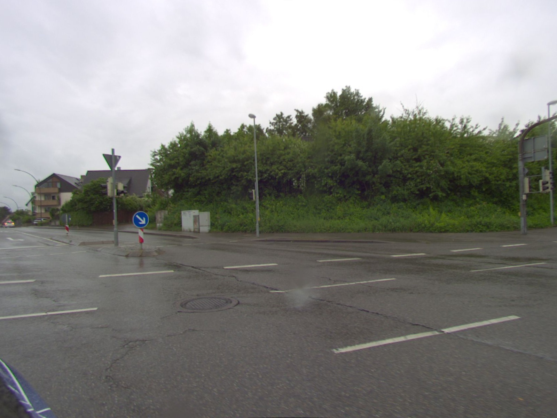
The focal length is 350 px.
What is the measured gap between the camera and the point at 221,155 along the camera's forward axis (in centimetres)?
2902

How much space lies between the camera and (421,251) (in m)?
13.1

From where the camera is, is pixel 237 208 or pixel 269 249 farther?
pixel 237 208

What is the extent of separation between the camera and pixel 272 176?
88.8 feet

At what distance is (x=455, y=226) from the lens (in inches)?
815

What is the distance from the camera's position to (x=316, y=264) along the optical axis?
10.3m

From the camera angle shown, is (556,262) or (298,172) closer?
(556,262)

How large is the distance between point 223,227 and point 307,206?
6254mm

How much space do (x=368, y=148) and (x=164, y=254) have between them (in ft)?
53.9

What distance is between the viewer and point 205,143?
3108 centimetres

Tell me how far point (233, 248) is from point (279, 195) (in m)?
13.0

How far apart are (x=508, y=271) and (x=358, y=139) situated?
56.2 ft

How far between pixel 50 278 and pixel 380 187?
2090cm

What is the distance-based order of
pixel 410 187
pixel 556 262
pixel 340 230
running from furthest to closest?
1. pixel 410 187
2. pixel 340 230
3. pixel 556 262

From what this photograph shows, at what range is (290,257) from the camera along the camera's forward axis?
11.9 meters

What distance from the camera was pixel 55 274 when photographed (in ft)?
29.1

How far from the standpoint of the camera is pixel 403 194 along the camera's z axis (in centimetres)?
2424

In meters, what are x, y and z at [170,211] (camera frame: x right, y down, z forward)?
(-9.74, 0.22, 31.61)

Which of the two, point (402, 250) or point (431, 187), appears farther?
point (431, 187)

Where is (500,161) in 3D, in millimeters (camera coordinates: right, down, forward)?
(16701, -3459, 25548)

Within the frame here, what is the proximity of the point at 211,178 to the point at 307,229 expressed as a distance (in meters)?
10.2

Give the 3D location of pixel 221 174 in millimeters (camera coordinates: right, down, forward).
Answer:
(-4594, -2705, 28222)

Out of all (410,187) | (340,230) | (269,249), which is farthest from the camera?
(410,187)
